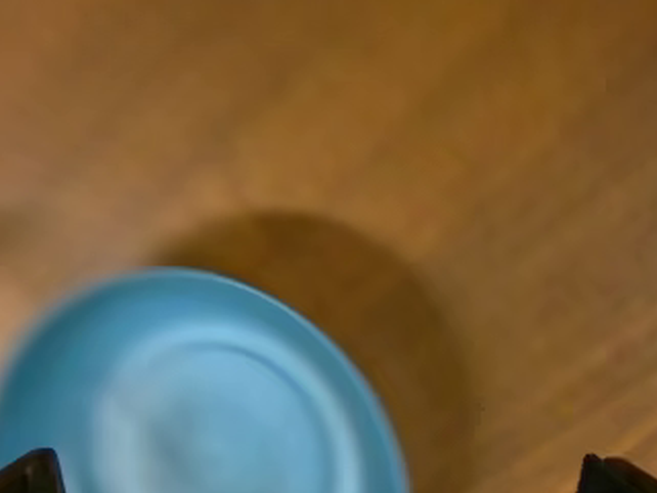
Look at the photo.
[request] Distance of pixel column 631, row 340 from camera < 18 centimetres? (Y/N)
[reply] N
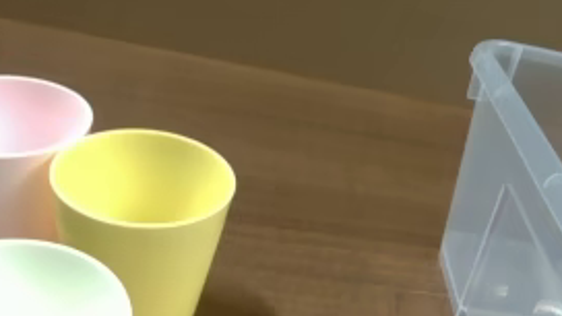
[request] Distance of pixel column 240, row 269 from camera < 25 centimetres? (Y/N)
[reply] N
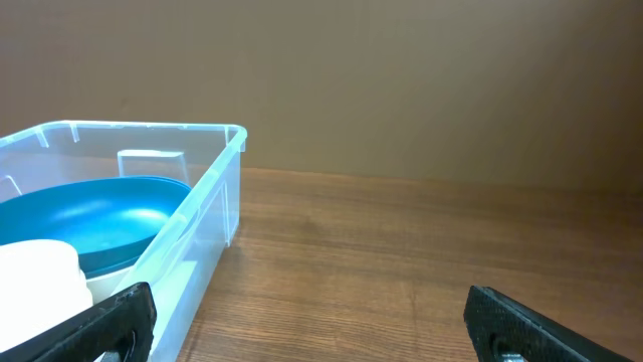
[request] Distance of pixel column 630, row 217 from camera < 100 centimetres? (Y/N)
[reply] Y
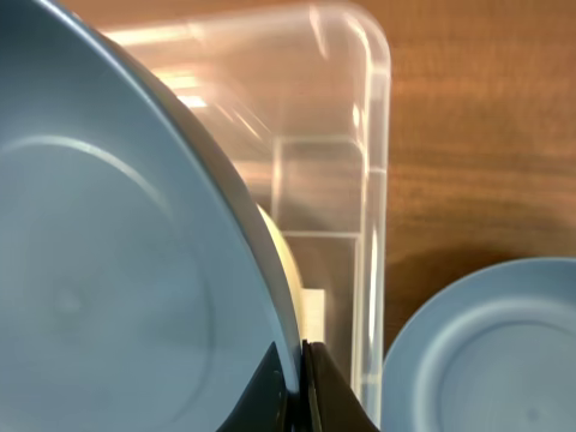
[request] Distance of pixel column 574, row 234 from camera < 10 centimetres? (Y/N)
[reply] N
